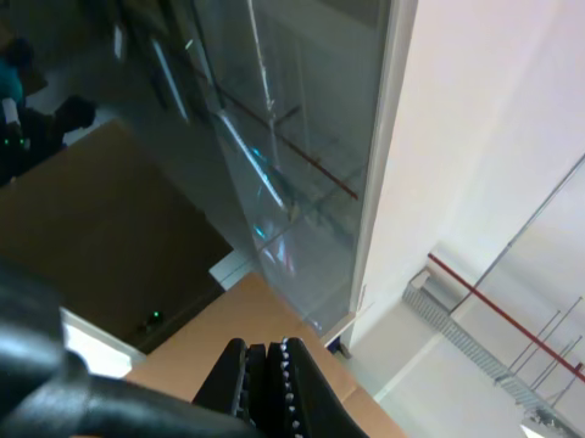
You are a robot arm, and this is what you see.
Query: Report the depth value at the point at (x=35, y=37).
[a] 0.62 m [b] 1.58 m [c] 2.54 m [d] 0.99 m
Result: c
Query: In this picture, how far from the camera is the point at (x=227, y=378)?
[a] 0.02 m [b] 0.07 m [c] 0.03 m
Result: b
Query: Depth-wise, which is further back, the point at (x=322, y=43) or the point at (x=77, y=228)?
[a] the point at (x=322, y=43) [b] the point at (x=77, y=228)
Result: a
Query: Say whether the point at (x=530, y=385) sits closer to the lens than the point at (x=580, y=291) does.
[a] Yes [b] No
Result: b
Query: If I'm looking through this camera, how far away is the point at (x=235, y=65)?
[a] 2.04 m [b] 4.12 m [c] 2.90 m [d] 5.86 m
Result: c
Query: How far from the point at (x=35, y=37) is the point at (x=227, y=378)?
[a] 1.37 m [b] 3.26 m [c] 2.11 m
Result: b
